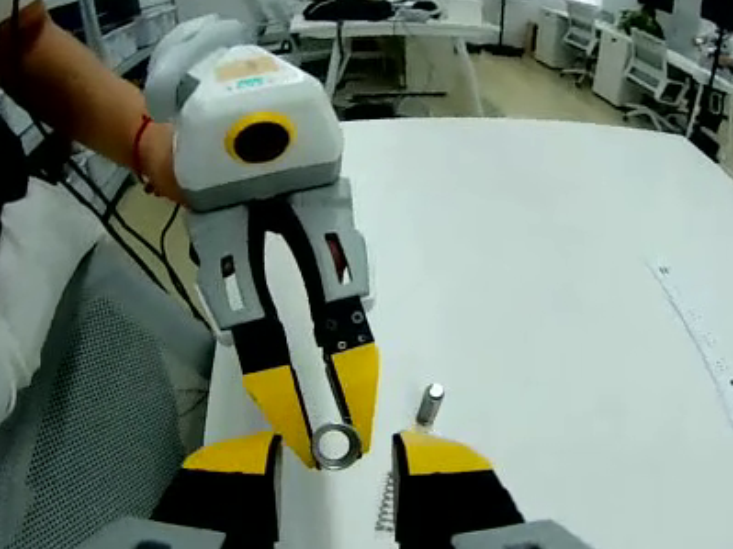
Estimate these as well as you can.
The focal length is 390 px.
camera distance the surface at (408, 109) minus the surface at (518, 500): 2.40 m
the surface at (401, 87) camera range: 2.94 m
depth margin the surface at (368, 111) over the surface at (280, 89): 1.85 m
the surface at (226, 94) camera range: 0.13 m
estimated 3D distance, the surface at (368, 111) to the surface at (280, 89): 2.03 m
the surface at (116, 68) range from camera: 1.73 m
